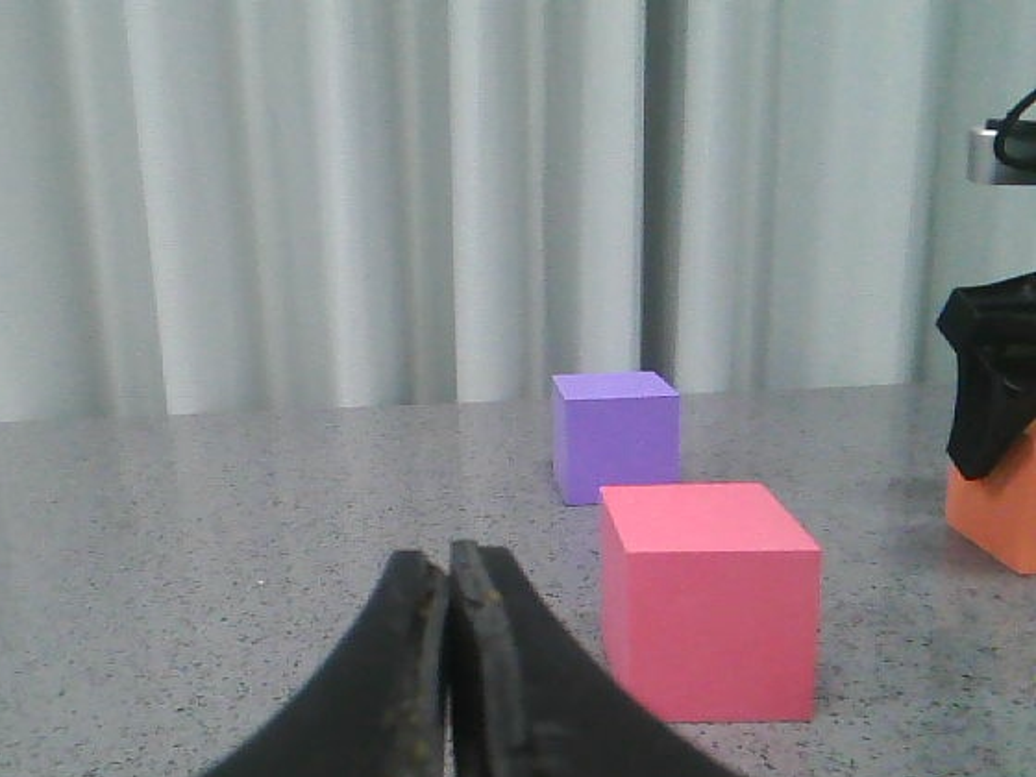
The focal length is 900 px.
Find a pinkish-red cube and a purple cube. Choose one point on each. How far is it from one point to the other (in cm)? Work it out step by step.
Pinkish-red cube: at (713, 572), depth ≈ 28.6 cm
Purple cube: at (615, 420), depth ≈ 48.1 cm
Gap across the image ≈ 4.4 cm
Depth gap = 48.1 − 28.6 = 19.5 cm
Total distance = √(gap across the image² + depth gap²) = √(4.4² + 19.5²) = 20.0 cm
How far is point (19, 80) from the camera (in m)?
0.678
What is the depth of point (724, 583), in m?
0.287
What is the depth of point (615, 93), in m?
0.675
